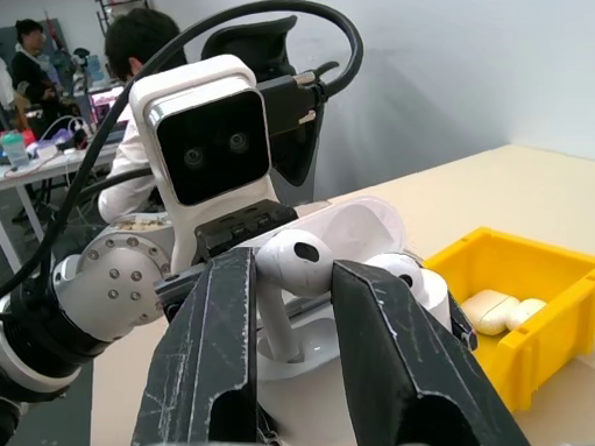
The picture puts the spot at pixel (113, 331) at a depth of 25.8 centimetres.
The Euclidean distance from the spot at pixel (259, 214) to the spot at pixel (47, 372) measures 18.3 centimetres.
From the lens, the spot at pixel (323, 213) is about 12.4 centimetres away.
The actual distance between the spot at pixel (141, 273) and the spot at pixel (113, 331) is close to 5.0 centimetres.
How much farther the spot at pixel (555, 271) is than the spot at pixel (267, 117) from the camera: 20.7 centimetres.
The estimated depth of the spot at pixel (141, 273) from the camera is 23.6 centimetres.
